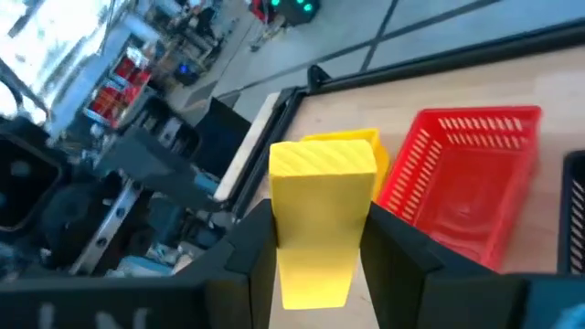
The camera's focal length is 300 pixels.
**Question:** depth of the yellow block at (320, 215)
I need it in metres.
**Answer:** 0.093m

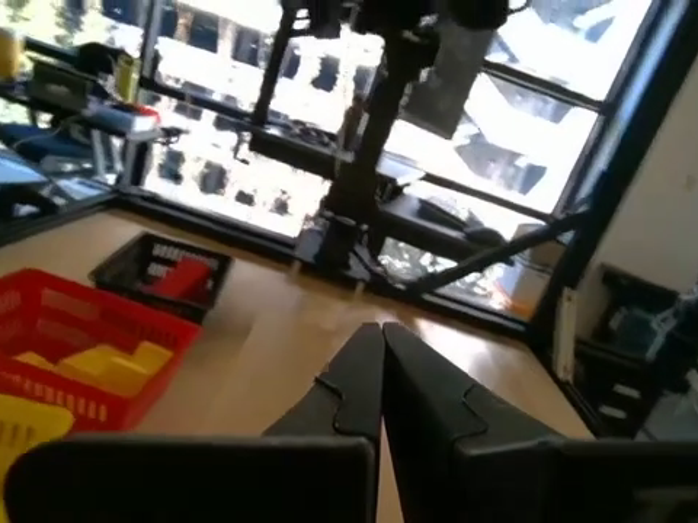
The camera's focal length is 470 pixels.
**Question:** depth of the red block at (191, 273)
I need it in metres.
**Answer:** 0.516m

